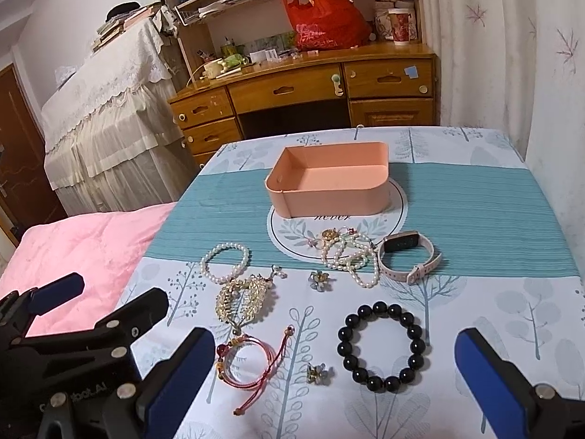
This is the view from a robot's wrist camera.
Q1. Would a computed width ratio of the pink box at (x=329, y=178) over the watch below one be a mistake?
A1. yes

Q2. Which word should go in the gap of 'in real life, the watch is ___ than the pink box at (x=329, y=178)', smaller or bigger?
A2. smaller

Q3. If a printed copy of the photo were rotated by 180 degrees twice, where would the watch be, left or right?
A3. right

